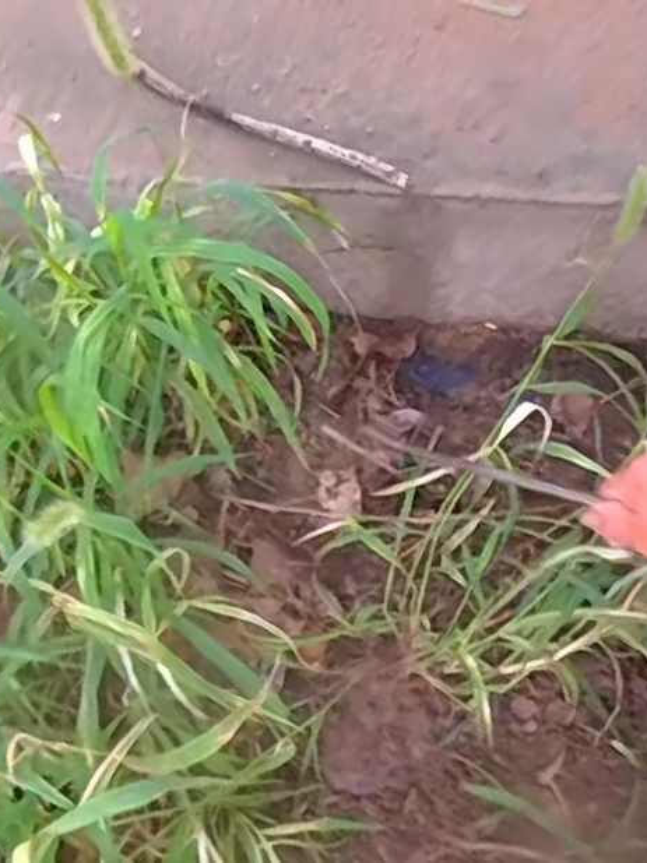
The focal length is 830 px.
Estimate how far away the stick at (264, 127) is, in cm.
69.7
